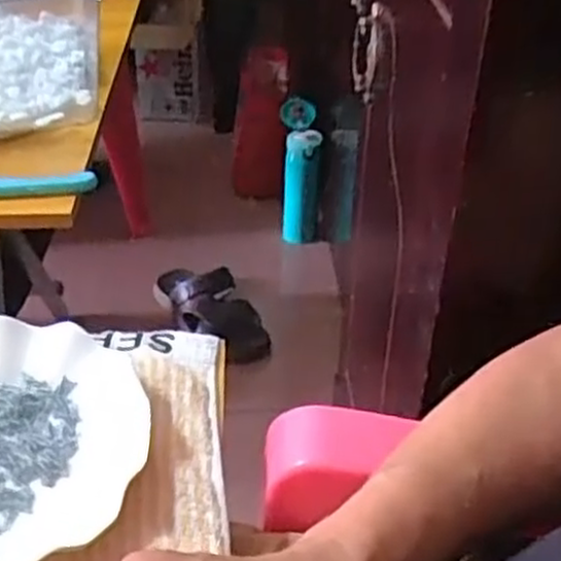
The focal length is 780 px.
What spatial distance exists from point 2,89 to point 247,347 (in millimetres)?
617

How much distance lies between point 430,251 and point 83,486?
279 mm

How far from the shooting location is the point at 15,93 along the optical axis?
0.76 meters

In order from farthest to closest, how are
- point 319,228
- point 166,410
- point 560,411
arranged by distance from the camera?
1. point 319,228
2. point 166,410
3. point 560,411

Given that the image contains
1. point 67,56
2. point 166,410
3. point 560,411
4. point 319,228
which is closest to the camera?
point 560,411

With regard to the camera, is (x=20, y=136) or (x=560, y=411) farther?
(x=20, y=136)

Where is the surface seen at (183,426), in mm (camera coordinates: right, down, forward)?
(-56, 85, 448)

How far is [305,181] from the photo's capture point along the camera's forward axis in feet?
4.83

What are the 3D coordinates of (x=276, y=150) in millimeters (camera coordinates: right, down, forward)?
(-12, -260, 1602)

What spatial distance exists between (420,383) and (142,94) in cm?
153.2

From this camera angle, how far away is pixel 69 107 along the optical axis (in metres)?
0.77

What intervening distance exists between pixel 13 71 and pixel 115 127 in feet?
2.46

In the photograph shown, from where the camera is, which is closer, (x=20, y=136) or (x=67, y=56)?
(x=20, y=136)

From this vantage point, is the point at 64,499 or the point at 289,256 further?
the point at 289,256

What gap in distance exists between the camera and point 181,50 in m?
1.86

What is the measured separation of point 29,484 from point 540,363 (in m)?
0.28

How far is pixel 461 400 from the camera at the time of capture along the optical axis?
0.40 meters

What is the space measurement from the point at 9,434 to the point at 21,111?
407mm

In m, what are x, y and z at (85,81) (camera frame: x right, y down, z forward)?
(-0.208, -0.211, 0.824)

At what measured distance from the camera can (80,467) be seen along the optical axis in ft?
1.35

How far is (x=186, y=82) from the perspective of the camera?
6.515ft

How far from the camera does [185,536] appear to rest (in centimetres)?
38.9

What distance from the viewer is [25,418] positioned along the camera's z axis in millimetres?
438
